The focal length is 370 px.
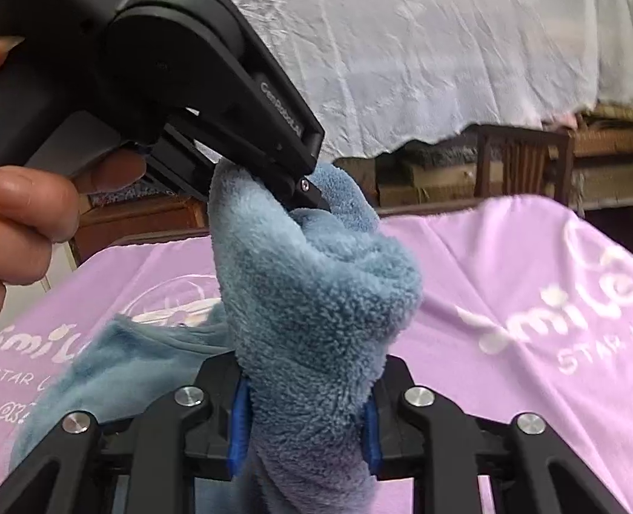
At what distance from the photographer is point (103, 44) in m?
0.08

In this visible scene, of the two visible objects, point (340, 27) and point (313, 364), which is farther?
point (340, 27)

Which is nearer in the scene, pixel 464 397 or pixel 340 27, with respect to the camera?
pixel 464 397

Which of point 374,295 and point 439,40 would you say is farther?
point 439,40

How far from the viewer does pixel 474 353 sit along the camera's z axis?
0.952 feet

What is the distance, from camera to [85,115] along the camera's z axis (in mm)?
97

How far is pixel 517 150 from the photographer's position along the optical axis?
885mm

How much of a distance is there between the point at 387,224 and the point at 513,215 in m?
0.21

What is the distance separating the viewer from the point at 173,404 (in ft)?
0.25

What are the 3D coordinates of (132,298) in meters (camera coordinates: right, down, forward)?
(-0.252, 0.060, 0.466)

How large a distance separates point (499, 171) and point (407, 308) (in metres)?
1.14

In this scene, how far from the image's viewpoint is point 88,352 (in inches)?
10.47

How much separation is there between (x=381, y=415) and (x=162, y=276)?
49.9 cm

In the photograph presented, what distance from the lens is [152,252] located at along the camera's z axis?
1.993ft

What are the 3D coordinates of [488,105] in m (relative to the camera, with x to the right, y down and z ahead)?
(0.565, -0.483, 1.042)

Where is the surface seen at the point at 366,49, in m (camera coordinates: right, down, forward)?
(0.157, -0.624, 0.988)

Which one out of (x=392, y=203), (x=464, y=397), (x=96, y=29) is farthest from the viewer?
(x=392, y=203)

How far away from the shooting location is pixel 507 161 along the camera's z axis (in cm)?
93.6

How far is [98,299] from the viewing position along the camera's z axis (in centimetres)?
46.9

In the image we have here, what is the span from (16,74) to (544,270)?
488 mm

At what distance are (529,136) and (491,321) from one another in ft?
2.43

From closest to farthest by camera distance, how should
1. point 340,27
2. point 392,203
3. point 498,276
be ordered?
point 498,276, point 340,27, point 392,203

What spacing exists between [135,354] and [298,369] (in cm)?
24.6
